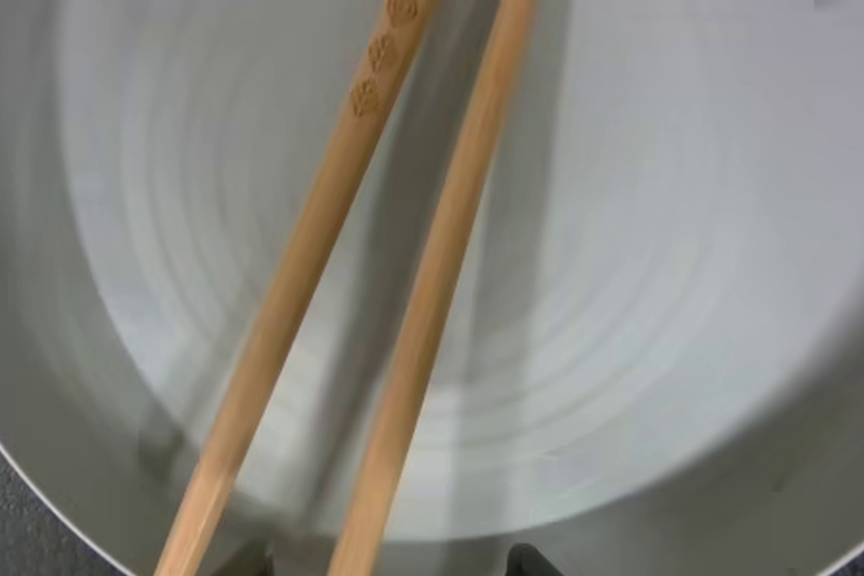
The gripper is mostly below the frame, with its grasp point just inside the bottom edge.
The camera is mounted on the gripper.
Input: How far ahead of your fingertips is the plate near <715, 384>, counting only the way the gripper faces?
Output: About 3.0 centimetres, forward only.
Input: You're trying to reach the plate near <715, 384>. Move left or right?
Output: Right, as far as I can tell.
